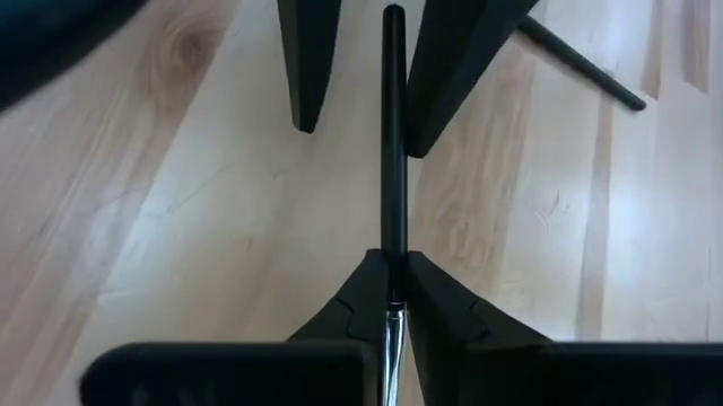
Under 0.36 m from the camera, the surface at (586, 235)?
yes
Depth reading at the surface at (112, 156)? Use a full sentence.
The surface at (112, 156) appears at a camera distance of 0.110 m.
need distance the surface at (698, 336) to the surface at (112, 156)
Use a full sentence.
The actual distance between the surface at (698, 336) and the surface at (112, 156) is close to 0.273 m.
